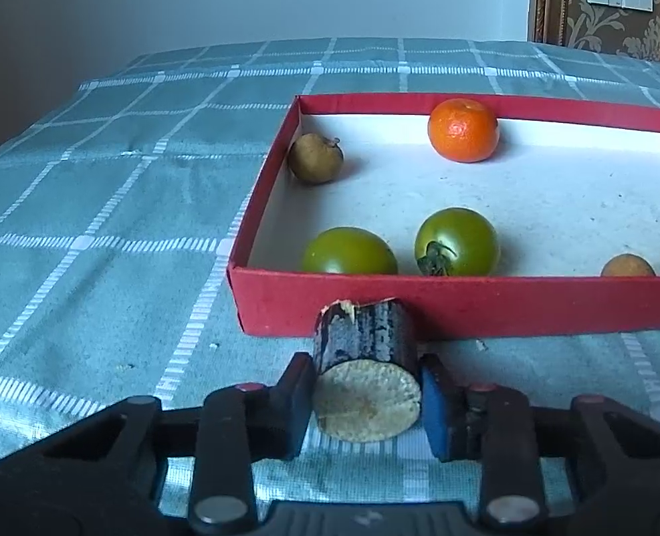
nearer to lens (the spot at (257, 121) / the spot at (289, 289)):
The spot at (289, 289)
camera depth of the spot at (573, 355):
6.8 inches
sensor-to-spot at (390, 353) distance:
5.6 inches
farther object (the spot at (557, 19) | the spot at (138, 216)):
The spot at (557, 19)
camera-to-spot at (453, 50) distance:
21.8 inches
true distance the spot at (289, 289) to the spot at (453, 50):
19.6 inches
